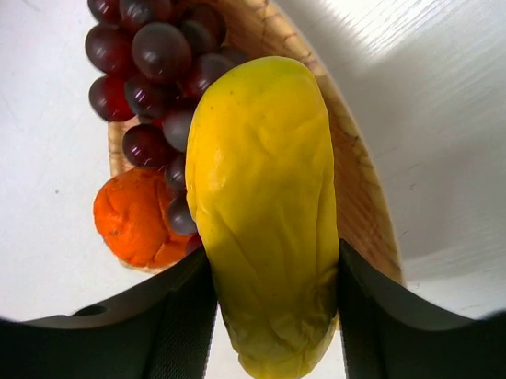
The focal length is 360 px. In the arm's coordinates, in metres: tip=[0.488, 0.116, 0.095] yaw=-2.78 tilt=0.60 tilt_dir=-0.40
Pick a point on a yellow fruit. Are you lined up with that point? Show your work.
Yellow fruit: pixel (260, 154)
Where the gripper would land if lowered vertically: (279, 245)
Offset right in the picture ≈ 0.008 m, ignoring height (the point only appears left of the landing spot because of the viewpoint)
Offset up in the picture ≈ 0.048 m
Picture right, in the arm's axes = (cos(yaw), sin(yaw)) = (cos(-2.78), sin(-2.78)) = (-0.935, -0.354)
Picture up, in the arm's axes = (-sin(yaw), cos(yaw)) = (0.354, -0.935)
Move = offset right × picture right + offset up × picture up = 0.008 × (-0.935, -0.354) + 0.048 × (0.354, -0.935) = (0.010, -0.048) m
New position = tip + move = (0.488, 0.116) + (0.010, -0.048) = (0.498, 0.068) m
Length of the move = √(0.010² + (-0.048)²) = 0.049 m
Lined up (within 0.02 m)? 0.049 ≥ 0.02, so no
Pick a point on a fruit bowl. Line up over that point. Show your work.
Fruit bowl: pixel (258, 28)
Where the gripper would land if lowered vertically: (279, 245)
Offset right in the picture ≈ -0.036 m
Offset up in the picture ≈ 0.079 m
Picture right, in the arm's axes = (cos(yaw), sin(yaw)) = (cos(-2.78), sin(-2.78)) = (-0.935, -0.354)
Picture up, in the arm's axes = (-sin(yaw), cos(yaw)) = (0.354, -0.935)
Move = offset right × picture right + offset up × picture up = -0.036 × (-0.935, -0.354) + 0.079 × (0.354, -0.935) = (0.062, -0.061) m
New position = tip + move = (0.488, 0.116) + (0.062, -0.061) = (0.550, 0.055) m
Length of the move = √(0.062² + (-0.061)²) = 0.087 m
Lined up already (within 0.02 m)? 0.087 ≥ 0.02, so no
